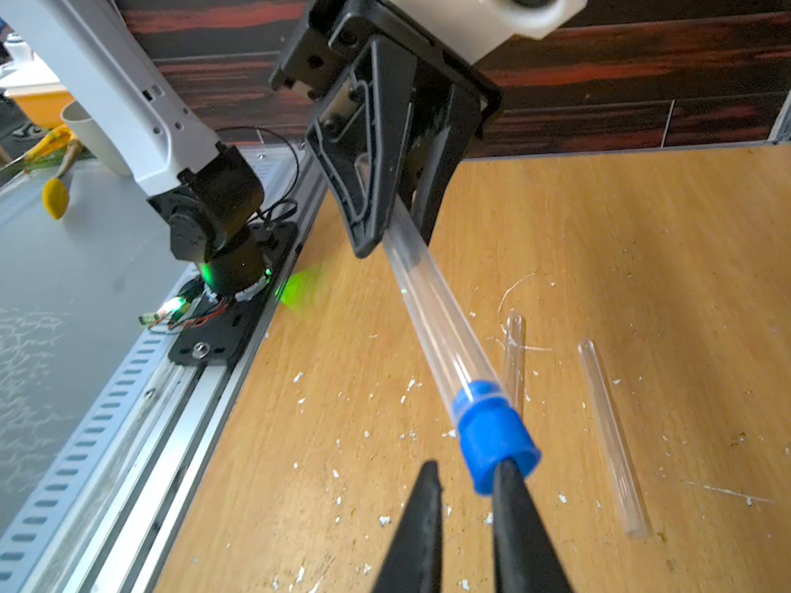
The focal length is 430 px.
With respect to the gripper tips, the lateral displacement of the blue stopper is 0.7 centimeters right.
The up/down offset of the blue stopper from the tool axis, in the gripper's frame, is 0.8 centimeters up.
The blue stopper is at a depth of 9.6 centimeters.
